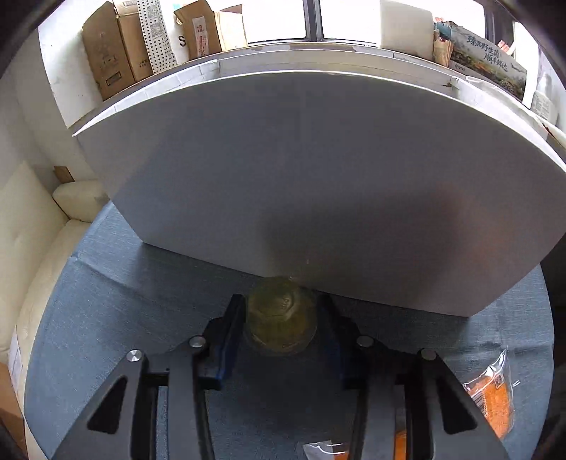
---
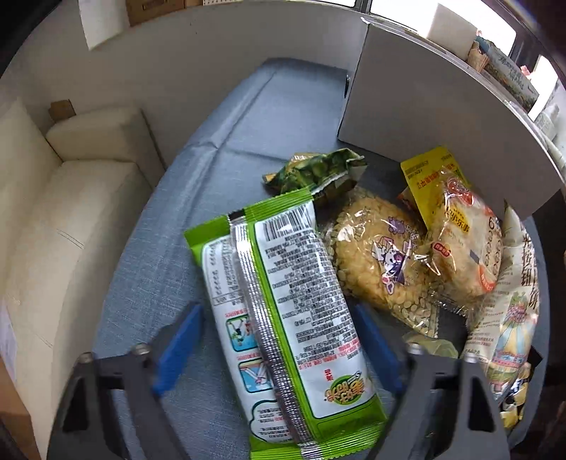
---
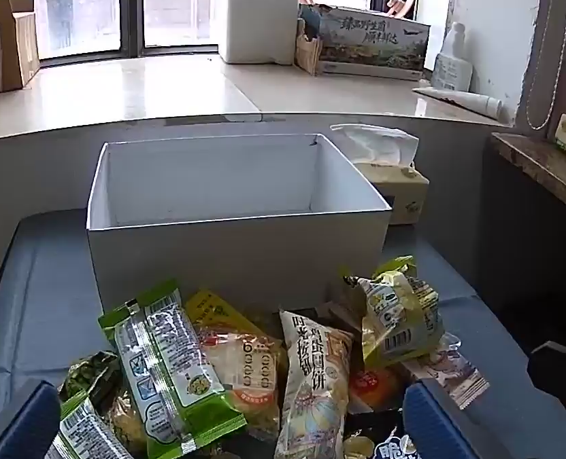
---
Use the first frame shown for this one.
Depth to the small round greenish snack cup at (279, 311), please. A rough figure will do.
4 inches
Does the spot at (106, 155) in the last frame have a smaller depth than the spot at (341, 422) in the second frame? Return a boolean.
false
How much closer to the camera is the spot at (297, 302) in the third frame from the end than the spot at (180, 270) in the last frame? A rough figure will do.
10 inches
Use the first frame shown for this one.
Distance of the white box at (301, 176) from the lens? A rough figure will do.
3 inches
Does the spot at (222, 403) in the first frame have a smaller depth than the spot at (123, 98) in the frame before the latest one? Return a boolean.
true
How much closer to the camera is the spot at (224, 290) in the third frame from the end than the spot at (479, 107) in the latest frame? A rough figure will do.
26 inches
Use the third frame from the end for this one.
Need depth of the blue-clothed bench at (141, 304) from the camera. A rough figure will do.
5 inches
